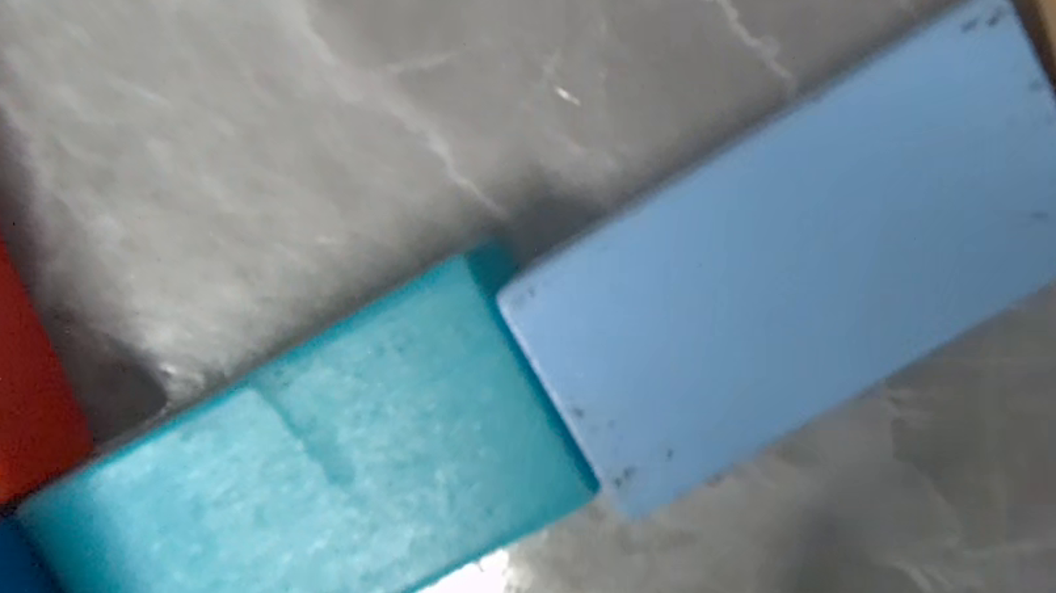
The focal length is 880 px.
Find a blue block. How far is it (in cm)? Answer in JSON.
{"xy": [904, 204], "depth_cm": 9.3}
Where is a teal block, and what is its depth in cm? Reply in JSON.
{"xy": [387, 455], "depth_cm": 9.9}
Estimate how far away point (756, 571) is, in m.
0.115
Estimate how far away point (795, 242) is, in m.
0.094
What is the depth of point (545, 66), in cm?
10.5
